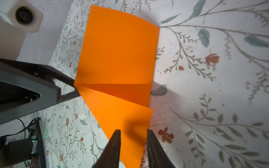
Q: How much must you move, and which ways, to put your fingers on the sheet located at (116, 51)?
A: 2.1 cm to the left, then 6.6 cm up, then 6.8 cm forward.
